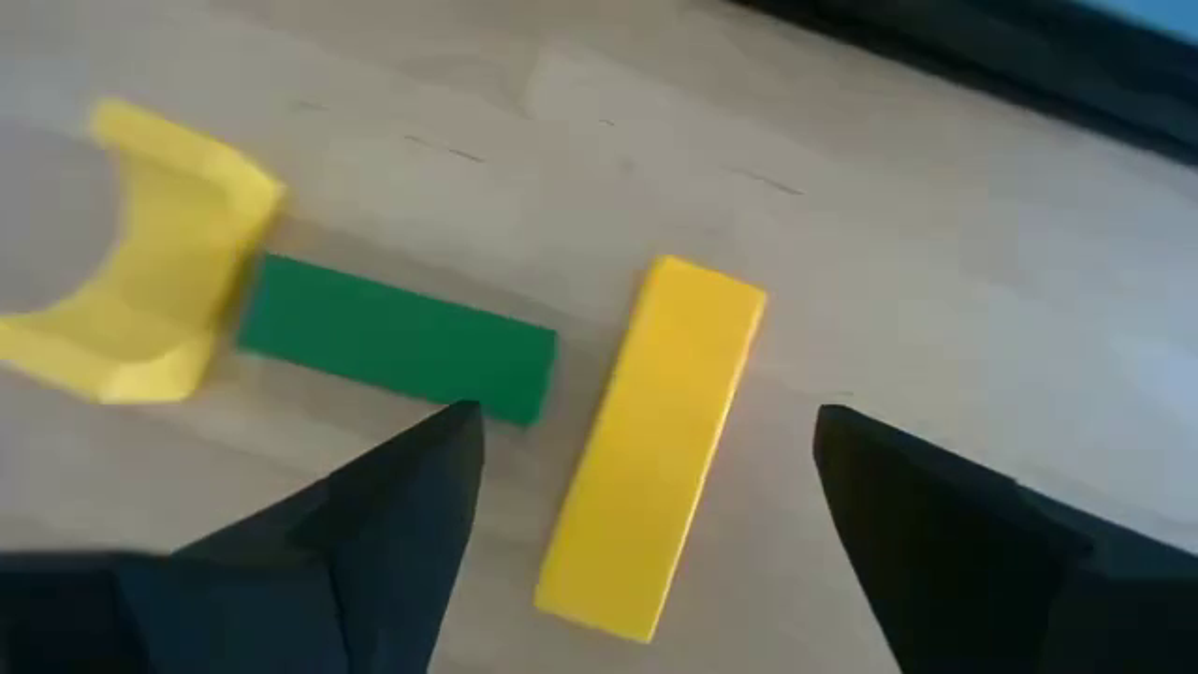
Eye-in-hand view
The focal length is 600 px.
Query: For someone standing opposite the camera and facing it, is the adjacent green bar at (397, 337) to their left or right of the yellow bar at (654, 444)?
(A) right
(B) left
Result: (A)
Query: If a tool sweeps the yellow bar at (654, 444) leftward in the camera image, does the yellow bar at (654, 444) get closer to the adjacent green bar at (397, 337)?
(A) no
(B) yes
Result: (B)
